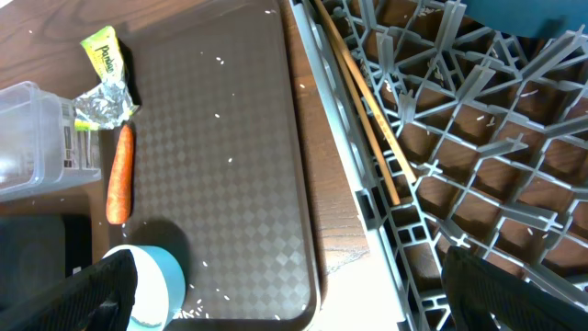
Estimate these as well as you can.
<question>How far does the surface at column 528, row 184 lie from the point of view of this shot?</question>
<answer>approximately 24.7 cm</answer>
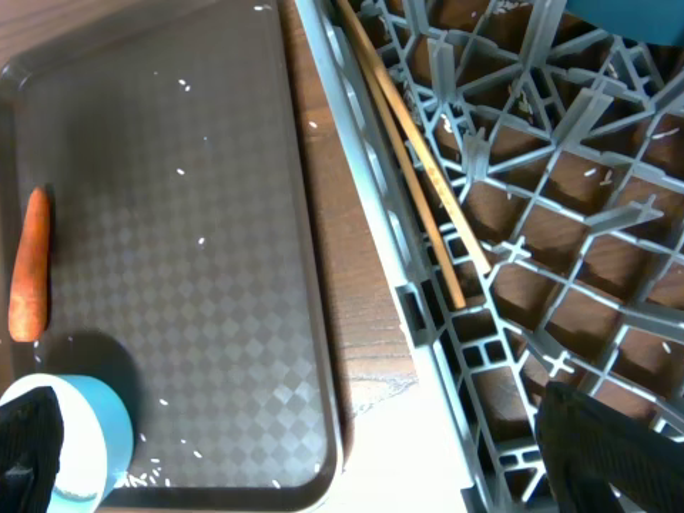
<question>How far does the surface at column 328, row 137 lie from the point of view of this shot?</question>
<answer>approximately 33.6 cm</answer>
